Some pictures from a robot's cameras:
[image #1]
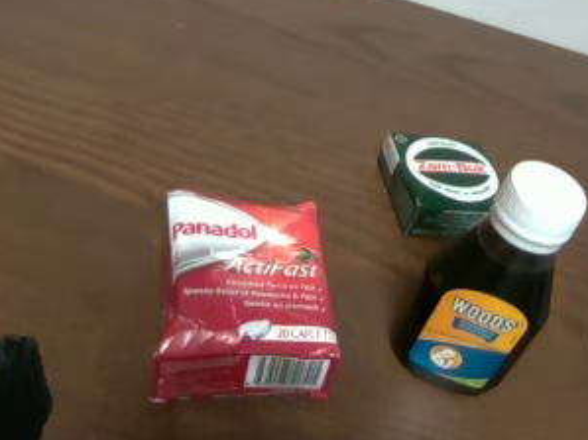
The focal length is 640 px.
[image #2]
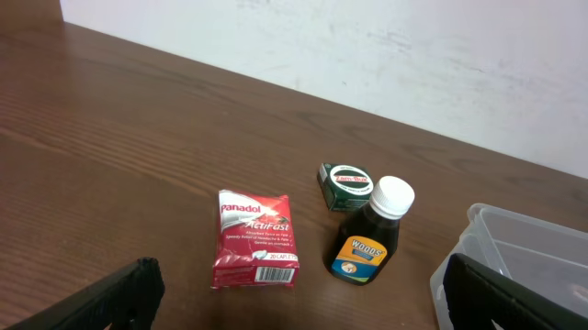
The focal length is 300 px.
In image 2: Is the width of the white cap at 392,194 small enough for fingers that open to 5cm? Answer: Yes
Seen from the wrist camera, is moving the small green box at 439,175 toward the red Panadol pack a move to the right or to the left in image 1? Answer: left
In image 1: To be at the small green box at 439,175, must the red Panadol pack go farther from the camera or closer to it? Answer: farther
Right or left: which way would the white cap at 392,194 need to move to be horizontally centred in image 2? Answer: left
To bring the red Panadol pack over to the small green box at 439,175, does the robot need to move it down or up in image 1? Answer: up
